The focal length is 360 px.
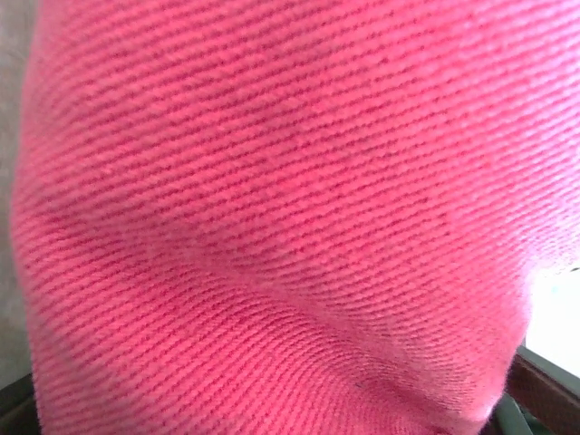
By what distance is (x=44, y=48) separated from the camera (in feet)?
0.17

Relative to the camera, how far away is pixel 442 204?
0.05 meters

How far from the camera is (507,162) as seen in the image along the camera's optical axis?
54mm

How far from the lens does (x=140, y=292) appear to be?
0.192 ft

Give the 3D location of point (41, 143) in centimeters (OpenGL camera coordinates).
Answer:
(-3.8, 1.2, -5.3)

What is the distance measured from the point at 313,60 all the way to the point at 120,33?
0.088ft

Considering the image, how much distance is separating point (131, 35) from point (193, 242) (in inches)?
1.21

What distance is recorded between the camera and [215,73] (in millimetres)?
50

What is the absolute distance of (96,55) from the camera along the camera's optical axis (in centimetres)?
4.9

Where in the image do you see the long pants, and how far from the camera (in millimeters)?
(273, 218), 53 millimeters

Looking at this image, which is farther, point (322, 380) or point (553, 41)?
point (322, 380)

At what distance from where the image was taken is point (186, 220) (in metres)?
0.05

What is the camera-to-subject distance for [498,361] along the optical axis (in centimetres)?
6.7

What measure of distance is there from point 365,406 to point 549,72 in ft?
0.22

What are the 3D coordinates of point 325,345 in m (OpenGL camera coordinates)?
(0.007, -0.024, -0.067)

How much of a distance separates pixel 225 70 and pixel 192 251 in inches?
1.10
